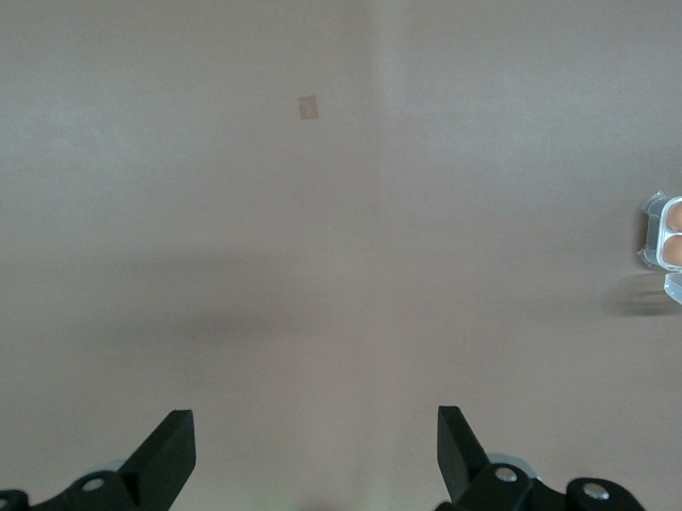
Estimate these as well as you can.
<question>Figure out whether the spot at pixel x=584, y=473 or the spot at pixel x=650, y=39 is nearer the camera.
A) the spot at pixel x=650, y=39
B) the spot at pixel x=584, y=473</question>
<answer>A)</answer>
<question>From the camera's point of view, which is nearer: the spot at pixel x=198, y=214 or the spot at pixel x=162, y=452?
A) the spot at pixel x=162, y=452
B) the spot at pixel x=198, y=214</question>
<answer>A)</answer>
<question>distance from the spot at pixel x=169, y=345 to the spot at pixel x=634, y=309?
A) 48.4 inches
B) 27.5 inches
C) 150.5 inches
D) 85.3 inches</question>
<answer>B)</answer>
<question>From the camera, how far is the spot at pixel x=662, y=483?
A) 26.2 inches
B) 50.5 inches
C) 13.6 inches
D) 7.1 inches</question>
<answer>A)</answer>
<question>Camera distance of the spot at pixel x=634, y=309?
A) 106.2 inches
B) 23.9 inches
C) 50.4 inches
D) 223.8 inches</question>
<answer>B)</answer>
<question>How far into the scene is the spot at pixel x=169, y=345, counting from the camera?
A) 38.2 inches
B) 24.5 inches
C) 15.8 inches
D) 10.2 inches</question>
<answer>B)</answer>
